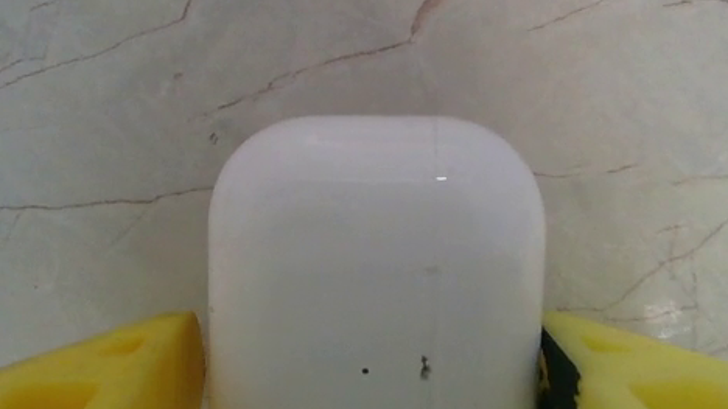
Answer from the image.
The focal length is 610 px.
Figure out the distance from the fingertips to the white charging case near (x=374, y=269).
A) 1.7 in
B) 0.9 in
B) 0.9 in
